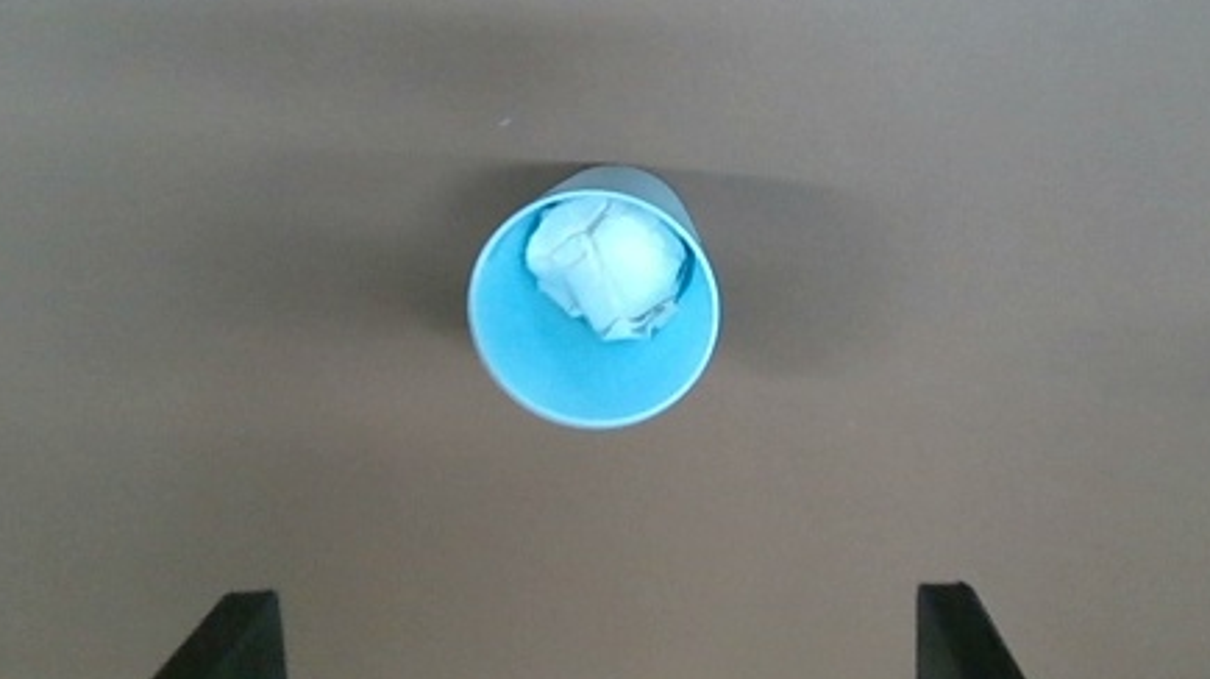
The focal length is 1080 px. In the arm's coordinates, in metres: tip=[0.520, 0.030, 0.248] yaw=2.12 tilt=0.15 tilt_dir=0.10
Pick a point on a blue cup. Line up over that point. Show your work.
Blue cup: at (585, 382)
Going straight down, the gripper lands at: (678, 217)
Offset right in the image ≈ -0.029 m
Offset up in the image ≈ -0.047 m
Image right, in the arm's axes = (cos(yaw), sin(yaw)) = (cos(2.12), sin(2.12)) = (-0.522, 0.853)
Image up, in the arm's axes = (-sin(yaw), cos(yaw)) = (-0.853, -0.522)
Move = offset right · image right + offset up · image up = -0.029 · (-0.522, 0.853) + (-0.047) · (-0.853, -0.522) = (0.055, 0.000) m
Target = tip + move = (0.520, 0.030) + (0.055, 0.000) = (0.575, 0.030) m
Distance to move = √(0.055² + 0.000²) = 0.055 m
Lined up before the move (within 0.02 m)? 0.055 ≥ 0.02, so no
